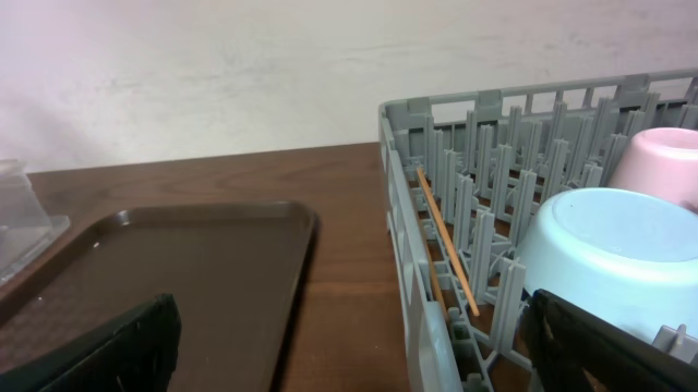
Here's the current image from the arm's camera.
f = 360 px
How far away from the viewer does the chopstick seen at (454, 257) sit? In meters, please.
0.321
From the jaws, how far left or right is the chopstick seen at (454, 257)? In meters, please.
0.097 right
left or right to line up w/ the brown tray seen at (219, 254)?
left
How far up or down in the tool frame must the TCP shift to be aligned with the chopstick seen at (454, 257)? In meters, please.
0.114 down
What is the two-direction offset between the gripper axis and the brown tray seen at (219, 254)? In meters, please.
0.143 left, 0.155 down
